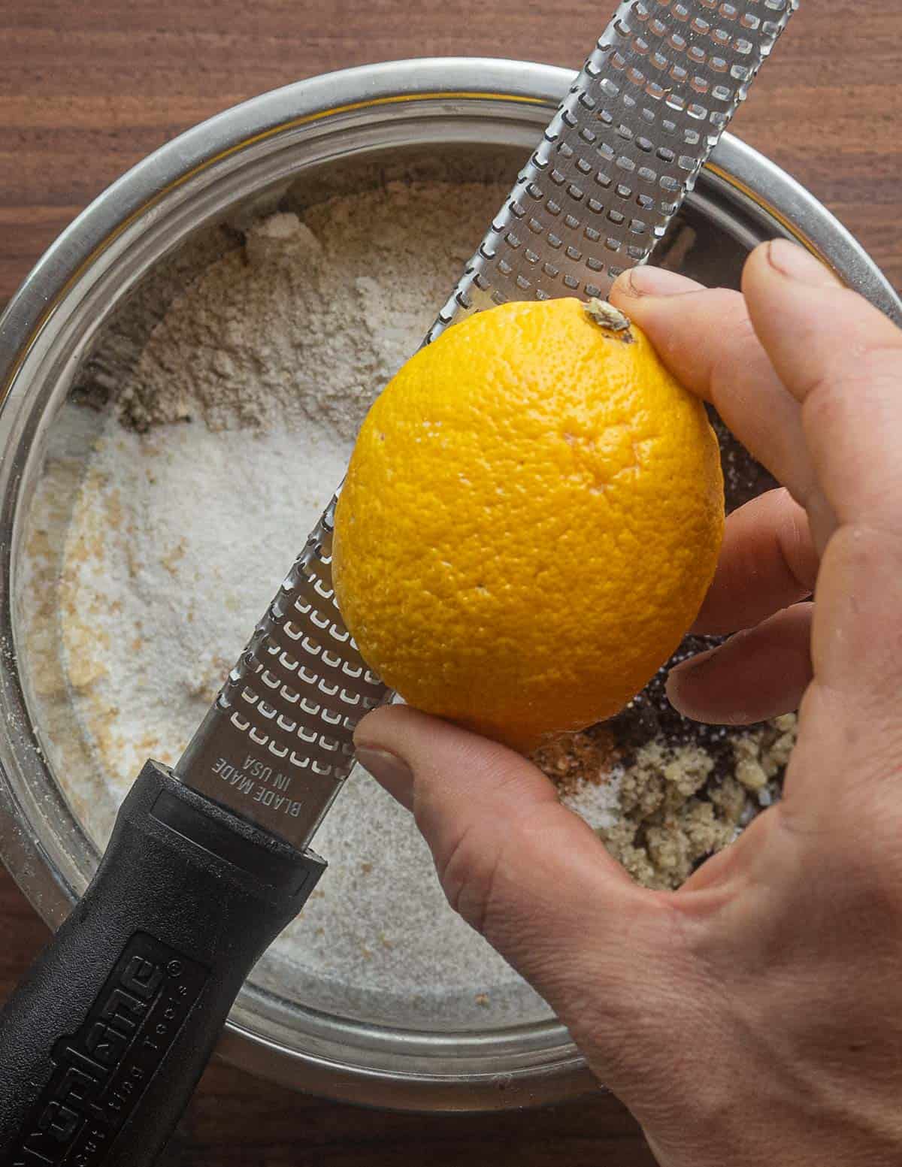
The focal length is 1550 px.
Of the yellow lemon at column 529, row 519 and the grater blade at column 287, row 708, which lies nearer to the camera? I'd say the yellow lemon.
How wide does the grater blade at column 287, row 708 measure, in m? Around 0.026 metres across.
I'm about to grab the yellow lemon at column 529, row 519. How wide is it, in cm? Looks like 6.7 centimetres.
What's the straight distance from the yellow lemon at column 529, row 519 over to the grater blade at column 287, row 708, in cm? Around 8.6 centimetres, point to point.
